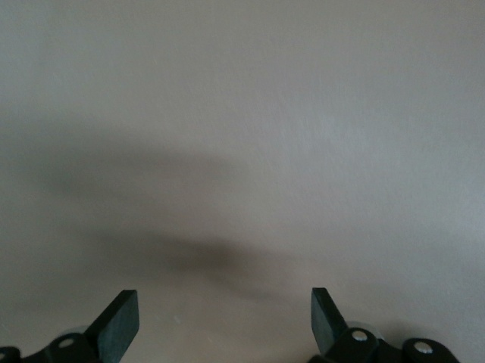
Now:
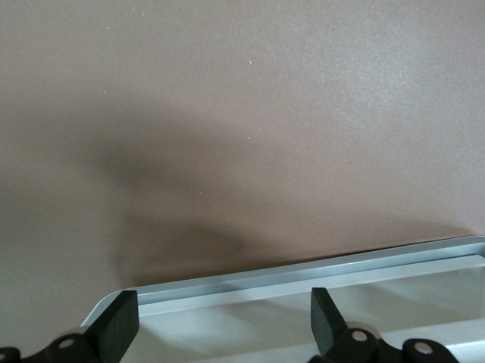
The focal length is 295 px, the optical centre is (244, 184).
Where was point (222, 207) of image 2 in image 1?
out of view
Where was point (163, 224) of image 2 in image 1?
out of view
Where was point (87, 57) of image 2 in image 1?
out of view
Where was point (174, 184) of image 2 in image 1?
out of view
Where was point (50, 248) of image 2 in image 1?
out of view
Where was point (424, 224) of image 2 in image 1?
out of view
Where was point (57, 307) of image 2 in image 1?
out of view
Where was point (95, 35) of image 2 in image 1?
out of view
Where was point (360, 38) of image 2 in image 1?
out of view
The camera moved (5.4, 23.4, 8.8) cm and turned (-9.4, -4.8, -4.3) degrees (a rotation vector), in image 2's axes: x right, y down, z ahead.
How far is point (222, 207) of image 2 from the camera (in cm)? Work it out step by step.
Match in image 1: out of view, so can't triangulate
Depth ≈ 20.4 cm
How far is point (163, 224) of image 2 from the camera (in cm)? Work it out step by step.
Match in image 1: out of view, so can't triangulate
Depth ≈ 20.8 cm
